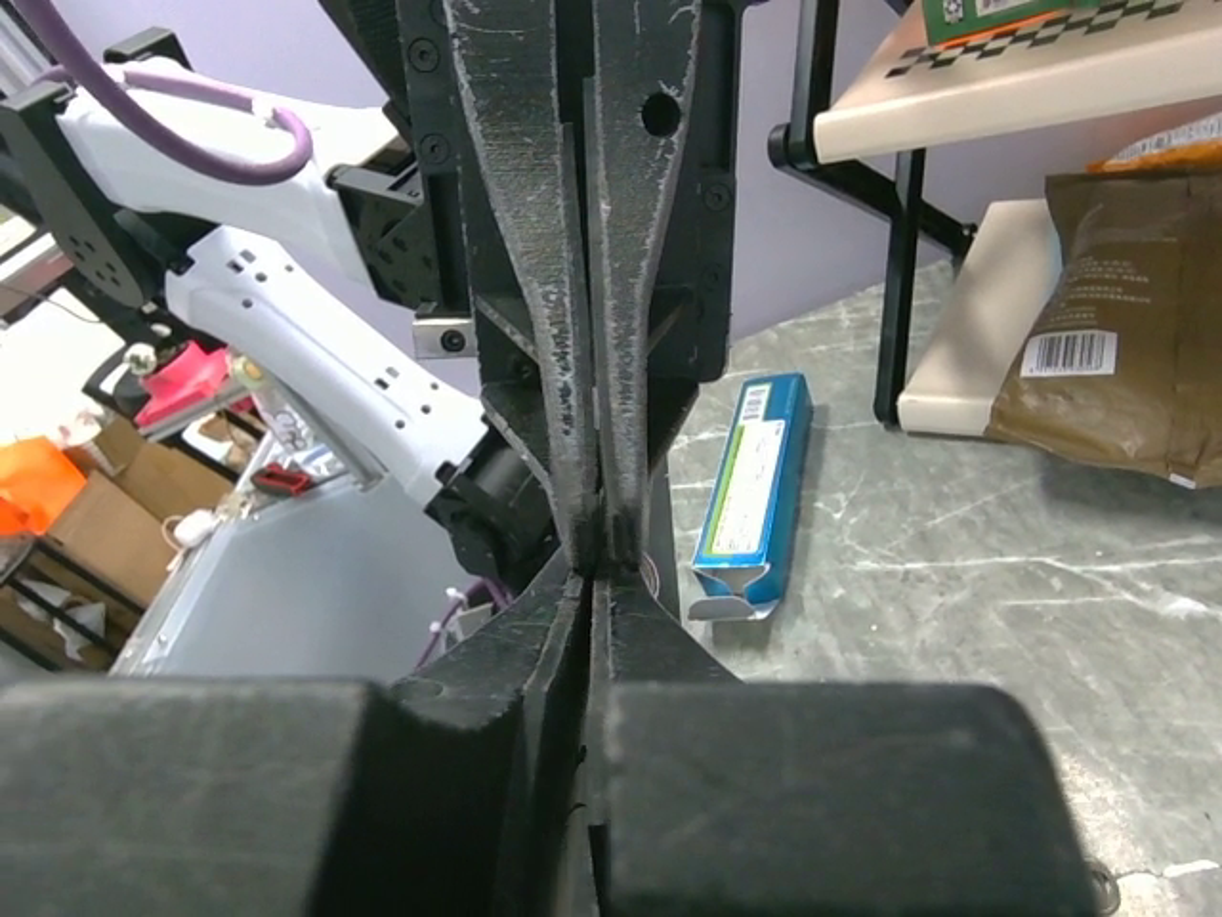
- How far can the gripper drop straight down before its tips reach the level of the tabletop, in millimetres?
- around 284 millimetres
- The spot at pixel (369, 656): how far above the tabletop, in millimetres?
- around 0 millimetres
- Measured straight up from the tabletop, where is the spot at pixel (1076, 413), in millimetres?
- around 51 millimetres
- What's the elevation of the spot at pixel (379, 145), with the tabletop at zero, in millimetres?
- around 336 millimetres
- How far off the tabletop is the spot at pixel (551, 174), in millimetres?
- around 344 millimetres
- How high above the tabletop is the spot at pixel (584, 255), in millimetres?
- around 332 millimetres
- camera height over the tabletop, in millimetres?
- around 381 millimetres
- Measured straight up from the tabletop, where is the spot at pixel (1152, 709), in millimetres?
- around 0 millimetres
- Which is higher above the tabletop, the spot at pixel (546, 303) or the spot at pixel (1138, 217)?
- the spot at pixel (546, 303)
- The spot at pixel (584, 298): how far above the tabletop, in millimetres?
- around 329 millimetres
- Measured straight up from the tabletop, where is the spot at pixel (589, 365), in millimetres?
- around 323 millimetres
